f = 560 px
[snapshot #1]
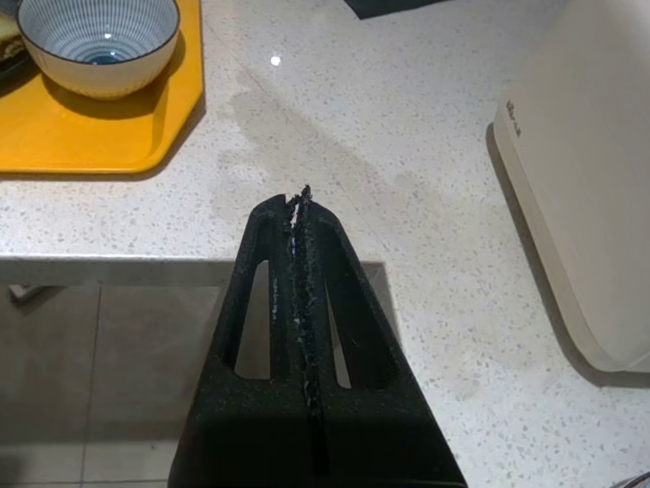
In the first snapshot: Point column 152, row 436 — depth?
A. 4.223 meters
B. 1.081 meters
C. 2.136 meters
B

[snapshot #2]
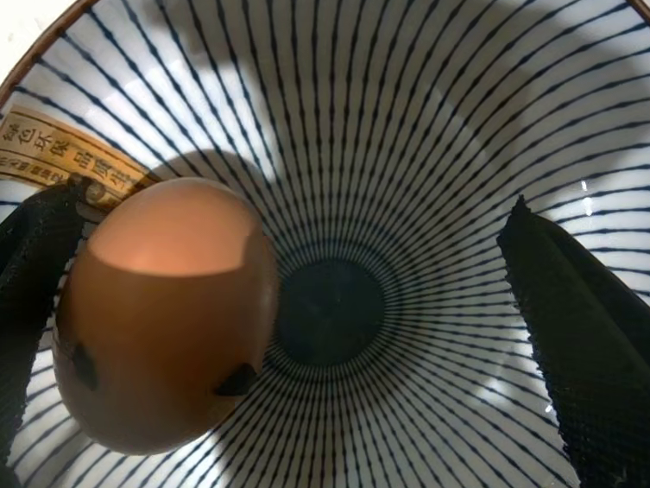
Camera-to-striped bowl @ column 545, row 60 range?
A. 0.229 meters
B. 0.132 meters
B

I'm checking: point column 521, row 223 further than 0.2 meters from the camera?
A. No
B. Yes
A

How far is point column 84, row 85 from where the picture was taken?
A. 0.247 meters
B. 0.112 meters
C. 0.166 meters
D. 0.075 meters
B

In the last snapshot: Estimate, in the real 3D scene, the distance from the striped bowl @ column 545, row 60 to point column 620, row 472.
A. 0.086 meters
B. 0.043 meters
A

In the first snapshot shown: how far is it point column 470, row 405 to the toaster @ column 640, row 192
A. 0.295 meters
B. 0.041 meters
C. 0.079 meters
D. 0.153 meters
D

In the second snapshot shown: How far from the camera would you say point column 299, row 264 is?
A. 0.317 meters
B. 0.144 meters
B

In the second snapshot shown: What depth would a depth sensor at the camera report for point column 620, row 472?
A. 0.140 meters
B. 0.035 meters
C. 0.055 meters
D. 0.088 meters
D

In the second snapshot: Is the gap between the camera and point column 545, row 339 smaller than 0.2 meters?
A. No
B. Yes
B

